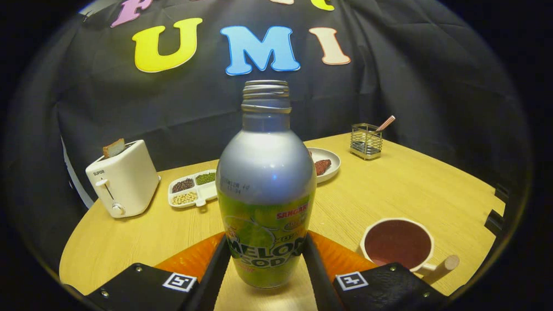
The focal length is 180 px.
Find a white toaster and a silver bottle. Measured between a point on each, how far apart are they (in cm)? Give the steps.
White toaster: pixel (124, 179), depth: about 30.2 cm
Silver bottle: pixel (266, 179), depth: about 8.4 cm
Offset in the image plane: about 31.4 cm
Depth offset = 30.2 - 8.4 = 21.8 cm
Total distance = sqrt(offset in the image plane^2 + depth offset^2) = sqrt(31.4^2 + 21.8^2) = 38.2 cm
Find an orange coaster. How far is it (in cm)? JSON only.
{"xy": [188, 260], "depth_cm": 9.2}
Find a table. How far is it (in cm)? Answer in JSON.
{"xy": [405, 190], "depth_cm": 29.4}
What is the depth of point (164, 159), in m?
0.613
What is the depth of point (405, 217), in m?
0.232
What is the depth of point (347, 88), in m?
0.748
